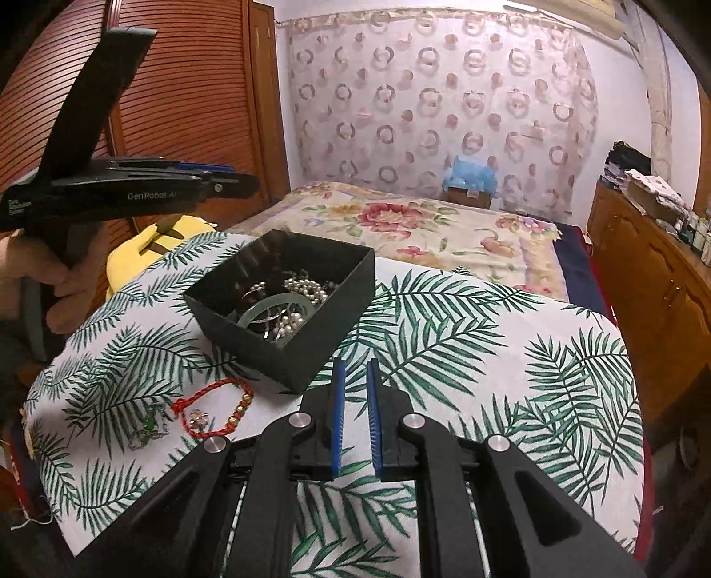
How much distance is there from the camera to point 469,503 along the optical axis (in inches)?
1.82

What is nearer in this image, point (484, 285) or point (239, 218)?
point (484, 285)

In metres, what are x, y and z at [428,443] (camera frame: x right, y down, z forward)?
(0.021, 0.041, 0.068)

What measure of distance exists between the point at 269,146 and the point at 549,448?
1.57 meters

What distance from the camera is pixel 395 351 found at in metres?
0.22

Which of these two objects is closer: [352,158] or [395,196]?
[395,196]

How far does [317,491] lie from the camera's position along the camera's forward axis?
0.14 m

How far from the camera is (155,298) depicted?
30.6cm

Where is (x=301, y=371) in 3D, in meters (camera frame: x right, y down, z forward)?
(-0.037, 0.049, 0.183)

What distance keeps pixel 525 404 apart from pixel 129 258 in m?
0.80

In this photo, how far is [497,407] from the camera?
0.560 ft

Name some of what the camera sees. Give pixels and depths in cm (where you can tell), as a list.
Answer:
- red cord bracelet [213,405]
- small green pendant chain [149,429]
- black open box [285,351]: 16.0 cm
- pale green bangle [262,307]
- floral bed [422,231]: 101.6 cm

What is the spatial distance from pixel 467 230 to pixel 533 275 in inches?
13.73

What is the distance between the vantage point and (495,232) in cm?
99.4

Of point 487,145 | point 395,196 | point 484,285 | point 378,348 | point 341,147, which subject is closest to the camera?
point 378,348

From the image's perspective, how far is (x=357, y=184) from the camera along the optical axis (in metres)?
2.08

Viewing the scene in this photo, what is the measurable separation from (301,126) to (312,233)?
1493 mm

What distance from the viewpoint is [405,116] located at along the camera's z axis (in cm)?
160.6
